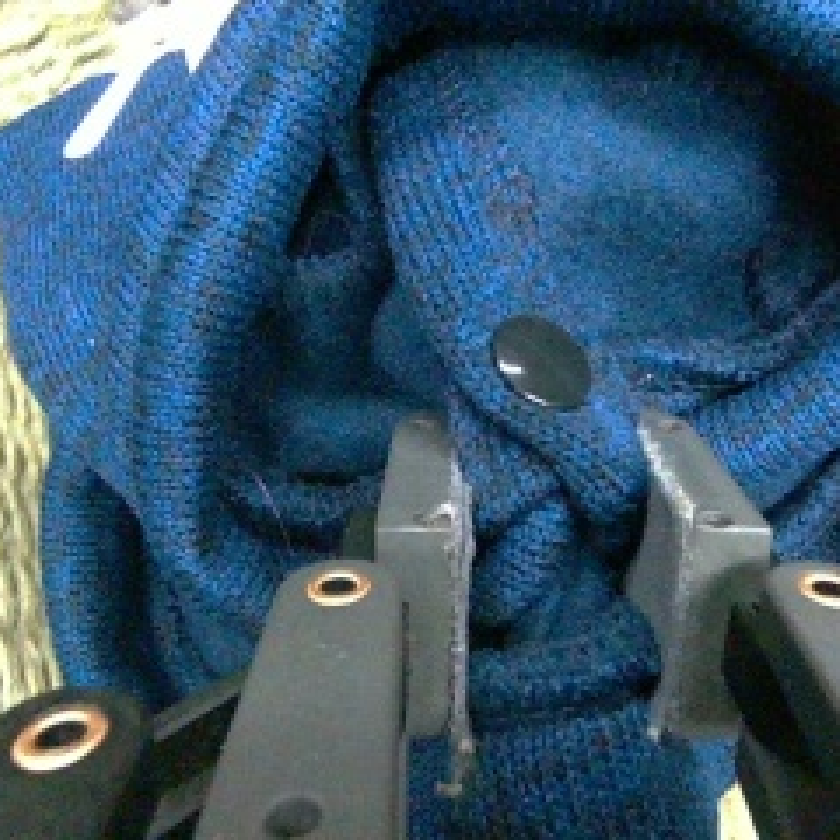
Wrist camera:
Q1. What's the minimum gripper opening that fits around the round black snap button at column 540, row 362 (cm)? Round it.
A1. 1

